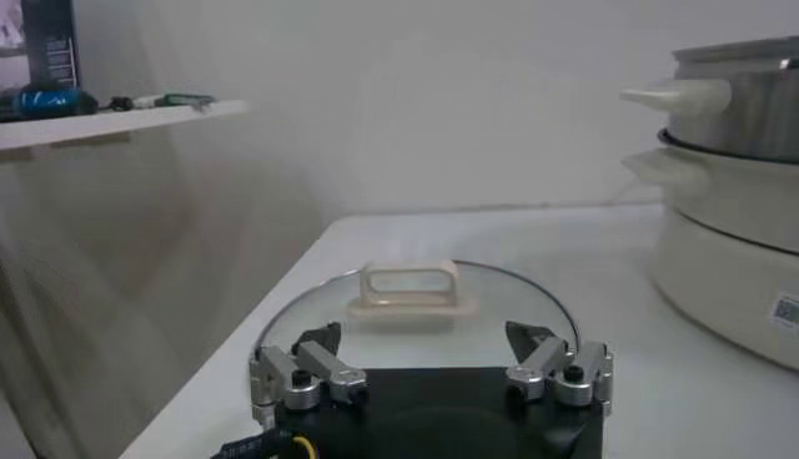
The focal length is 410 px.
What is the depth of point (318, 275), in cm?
50.3
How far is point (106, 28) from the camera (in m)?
0.67
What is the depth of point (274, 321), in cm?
40.8
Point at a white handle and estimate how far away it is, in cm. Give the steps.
Pixel: (687, 97)
Edges: (622, 98), (730, 98)
Apparent span = 730 − 622 = 108 px
Actual span ≈ 8.0 cm
Depth = focal length × actual span ÷ apparent span = 410 × 8.0 ÷ 108 = 30.4 cm
